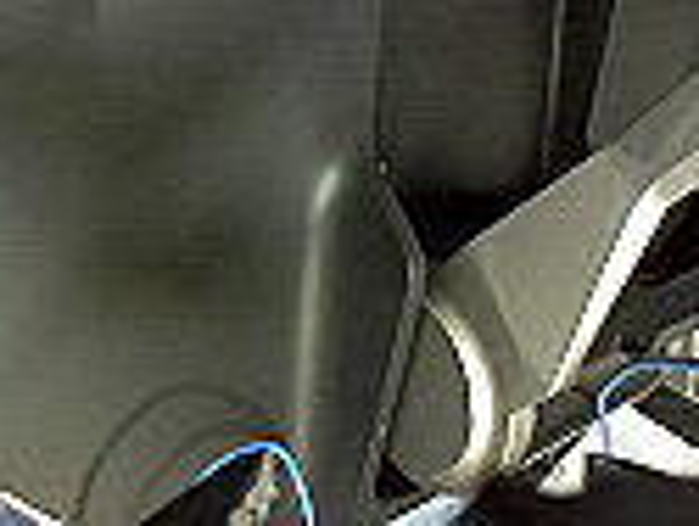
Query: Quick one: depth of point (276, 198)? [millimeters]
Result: Estimated at 227 millimeters.
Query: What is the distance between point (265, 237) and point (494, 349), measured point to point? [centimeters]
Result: Approximately 12 centimeters.
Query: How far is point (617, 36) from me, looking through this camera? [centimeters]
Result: That's 35 centimeters.
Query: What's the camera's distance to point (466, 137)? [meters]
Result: Its depth is about 0.33 meters.
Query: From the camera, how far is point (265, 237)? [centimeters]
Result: I'd say 23 centimeters.
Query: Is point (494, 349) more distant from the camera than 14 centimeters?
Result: Yes
